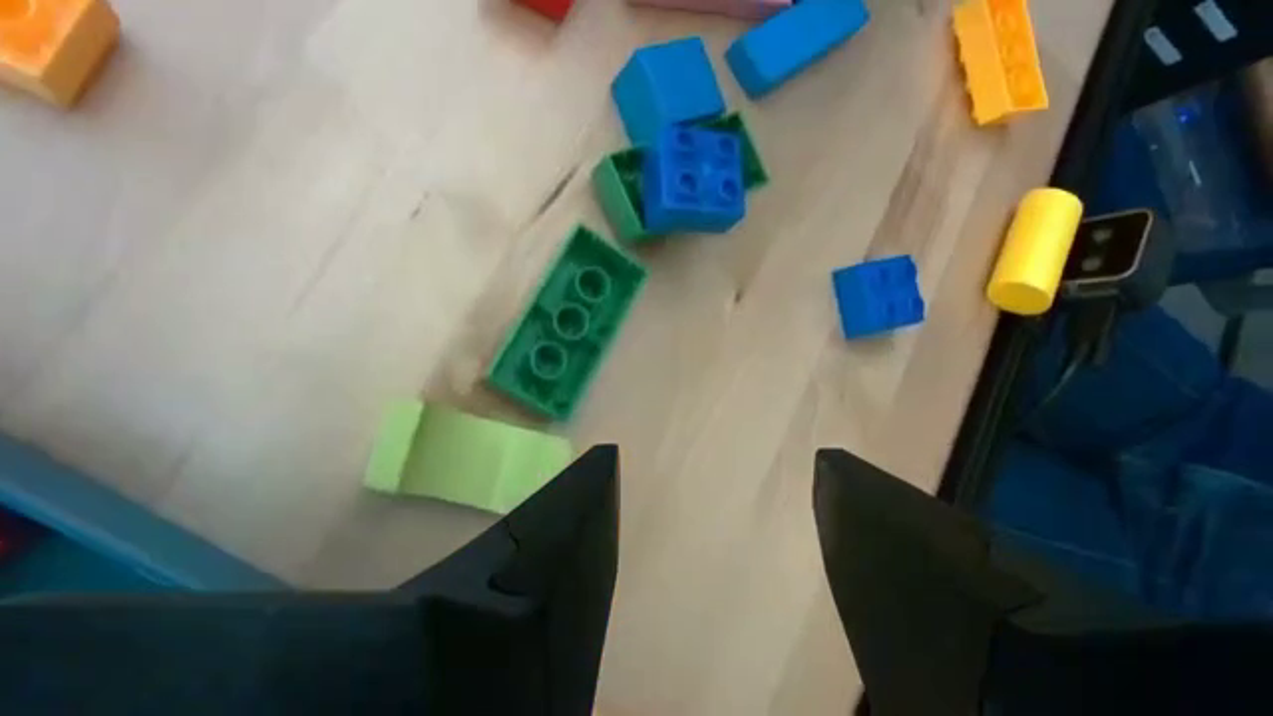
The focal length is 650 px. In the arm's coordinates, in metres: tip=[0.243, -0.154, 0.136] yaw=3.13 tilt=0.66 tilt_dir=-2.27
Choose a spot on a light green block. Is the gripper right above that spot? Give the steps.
Light green block: pixel (462, 456)
Going straight down, the gripper lands at: (516, 466)
Gap right in the picture ~ -0.017 m
Gap up in the picture ~ 0.004 m
Picture right, in the arm's axes = (cos(yaw), sin(yaw)) = (cos(3.13), sin(3.13)) = (-1.000, 0.012)
Picture up, in the arm's axes = (-sin(yaw), cos(yaw)) = (-0.012, -1.000)
Move = gap right * picture right + gap up * picture up = -0.017 * (-1.000, 0.012) + 0.004 * (-0.012, -1.000) = (0.017, -0.004) m
Target = tip + move = (0.243, -0.154) + (0.017, -0.004) = (0.260, -0.158) m
Distance to move = sqrt(0.017**2 + (-0.004)**2) = 0.017 m
Lined up (within 0.02 m)? 0.017 < 0.02, so yes
